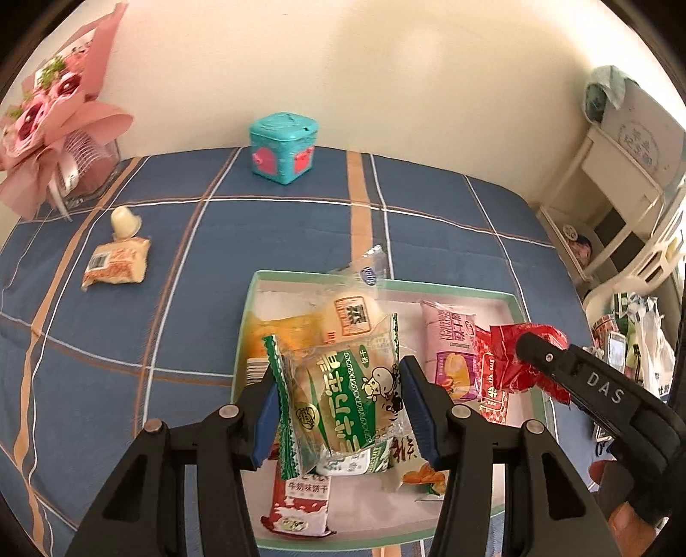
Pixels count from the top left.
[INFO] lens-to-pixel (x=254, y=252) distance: 275 mm.
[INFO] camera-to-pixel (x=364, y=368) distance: 107 mm.
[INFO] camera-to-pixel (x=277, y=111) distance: 354 mm.
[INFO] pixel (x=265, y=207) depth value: 315 mm.
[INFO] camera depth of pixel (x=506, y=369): 159 mm.
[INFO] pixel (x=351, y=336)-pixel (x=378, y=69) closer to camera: Pixel (x=351, y=336).
